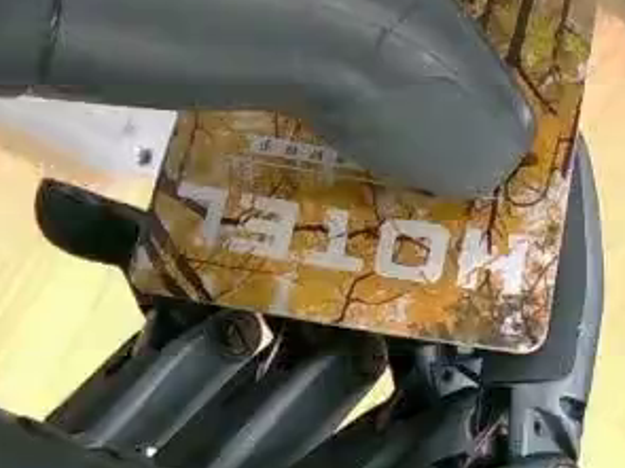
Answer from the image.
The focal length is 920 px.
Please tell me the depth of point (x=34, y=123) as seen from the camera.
About 30.0 cm
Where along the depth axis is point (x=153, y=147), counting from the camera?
About 31.4 cm
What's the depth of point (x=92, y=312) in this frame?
About 33.6 cm
